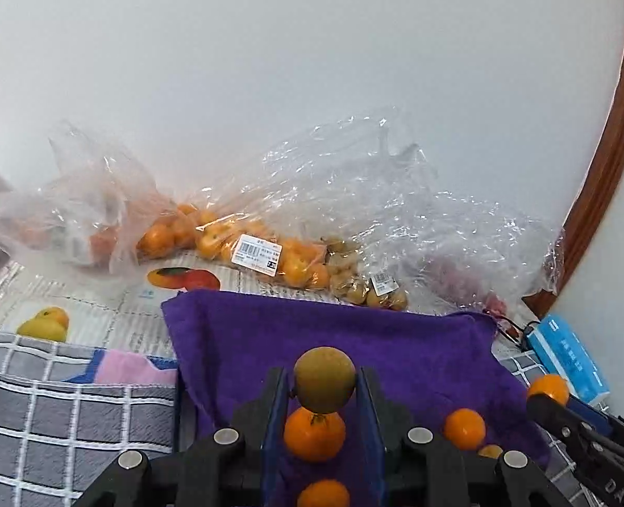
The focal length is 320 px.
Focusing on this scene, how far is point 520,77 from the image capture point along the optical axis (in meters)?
0.388

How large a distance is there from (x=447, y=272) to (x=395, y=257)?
0.071m

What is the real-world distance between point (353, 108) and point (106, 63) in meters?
0.341

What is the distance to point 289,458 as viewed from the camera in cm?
18.4

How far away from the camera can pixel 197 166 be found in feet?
1.295

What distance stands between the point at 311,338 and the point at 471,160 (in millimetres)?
386

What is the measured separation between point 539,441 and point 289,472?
248mm

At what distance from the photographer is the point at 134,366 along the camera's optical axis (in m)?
0.218

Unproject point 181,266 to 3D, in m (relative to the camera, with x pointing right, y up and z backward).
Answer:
(-0.153, -0.012, -0.354)

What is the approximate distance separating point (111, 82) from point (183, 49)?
10.4 centimetres

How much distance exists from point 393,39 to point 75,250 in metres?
0.457

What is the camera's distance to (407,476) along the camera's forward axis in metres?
0.061

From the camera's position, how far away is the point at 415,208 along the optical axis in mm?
389

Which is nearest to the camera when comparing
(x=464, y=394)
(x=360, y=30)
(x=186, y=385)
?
(x=186, y=385)

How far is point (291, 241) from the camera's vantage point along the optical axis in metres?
0.383

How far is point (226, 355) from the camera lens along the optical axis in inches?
10.00

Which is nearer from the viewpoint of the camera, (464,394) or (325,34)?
(464,394)

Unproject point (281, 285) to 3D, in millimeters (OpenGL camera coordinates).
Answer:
(-36, -37, -371)

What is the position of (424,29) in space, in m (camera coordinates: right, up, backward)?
(0.149, 0.318, -0.345)

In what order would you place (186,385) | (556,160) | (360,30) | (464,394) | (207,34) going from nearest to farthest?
1. (186,385)
2. (464,394)
3. (207,34)
4. (360,30)
5. (556,160)

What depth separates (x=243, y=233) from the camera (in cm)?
37.6

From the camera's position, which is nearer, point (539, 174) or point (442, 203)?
point (442, 203)

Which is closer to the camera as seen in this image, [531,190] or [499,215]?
[499,215]
